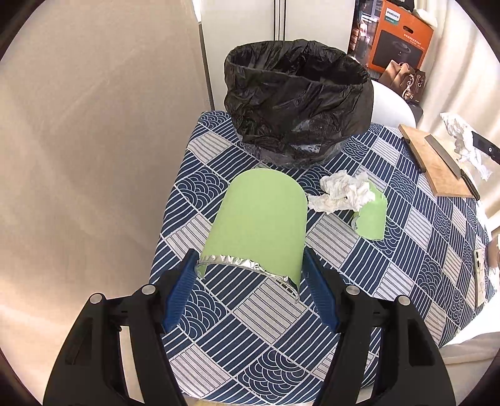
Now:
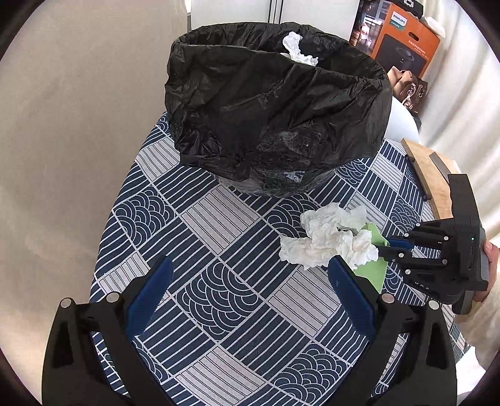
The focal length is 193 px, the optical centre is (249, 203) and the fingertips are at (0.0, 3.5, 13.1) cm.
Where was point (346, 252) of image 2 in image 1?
[353, 196]
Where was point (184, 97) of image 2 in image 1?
[245, 100]
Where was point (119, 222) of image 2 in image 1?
[181, 194]
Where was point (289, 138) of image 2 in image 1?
[310, 124]
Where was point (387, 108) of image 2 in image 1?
[370, 101]
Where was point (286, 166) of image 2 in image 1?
[308, 142]
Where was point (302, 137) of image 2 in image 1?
[317, 123]
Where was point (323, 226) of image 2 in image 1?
[336, 184]
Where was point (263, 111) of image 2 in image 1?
[296, 108]
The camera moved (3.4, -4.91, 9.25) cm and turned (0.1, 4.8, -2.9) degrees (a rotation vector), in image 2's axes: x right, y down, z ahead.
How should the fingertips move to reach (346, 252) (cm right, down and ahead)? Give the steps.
Same point in image 1: (353, 196)
Lens distortion: too large to triangulate
Estimated depth ≈ 16.8 cm
Right of the camera ≈ 9.6 cm
Down from the camera ≈ 4.9 cm
Offset = (right, down, depth) - fingertips = (9.6, 4.9, 16.8) - (0.0, 3.5, 13.1) = (9.6, 1.4, 3.7) cm
Between the fingers? no
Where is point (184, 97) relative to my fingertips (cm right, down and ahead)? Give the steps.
Same point in image 1: (245, 100)
Lens distortion: too large to triangulate
Estimated depth ≈ 12.7 cm
Right of the camera ≈ -5.0 cm
Down from the camera ≈ -8.2 cm
Offset = (right, down, depth) - fingertips = (-5.0, -8.2, 12.7) - (0.0, 3.5, 13.1) = (-5.0, -11.7, -0.4) cm
Between the fingers? no
